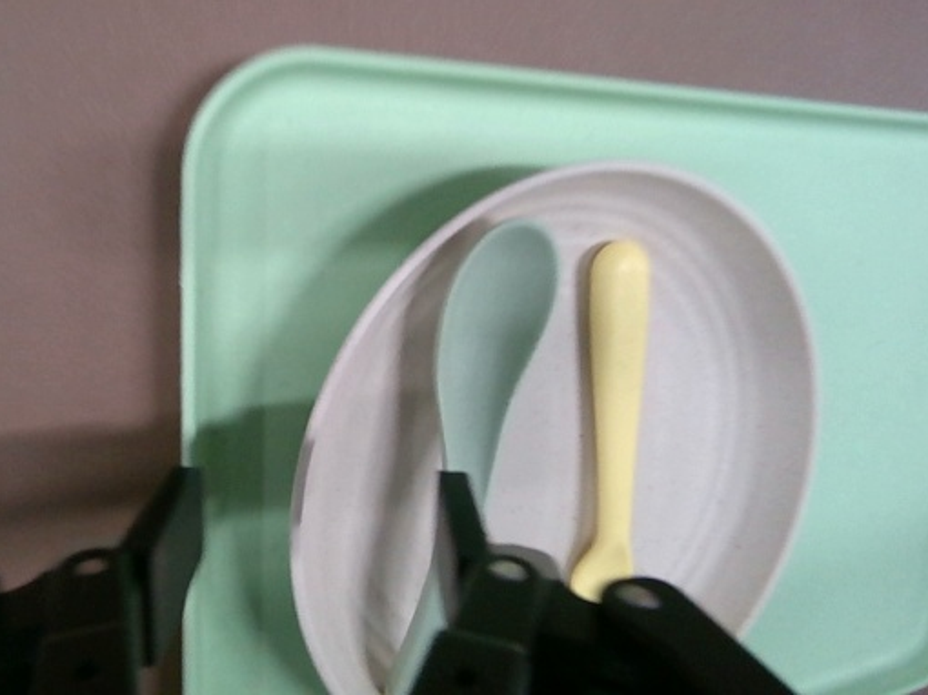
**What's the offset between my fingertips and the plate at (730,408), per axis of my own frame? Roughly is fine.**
Right: 14 cm / up: 0 cm / forward: 9 cm.

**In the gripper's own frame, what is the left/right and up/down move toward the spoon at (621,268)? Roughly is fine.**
Right: 9 cm / up: 6 cm.

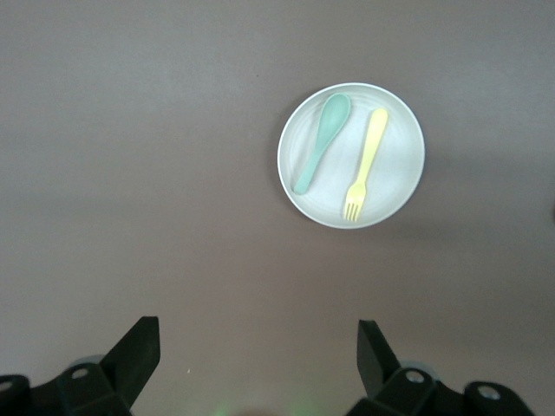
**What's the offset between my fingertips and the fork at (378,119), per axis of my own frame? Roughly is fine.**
Right: 14 cm / up: 16 cm / forward: 31 cm.

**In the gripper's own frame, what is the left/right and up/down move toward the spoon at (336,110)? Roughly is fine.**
Right: 8 cm / up: 17 cm.

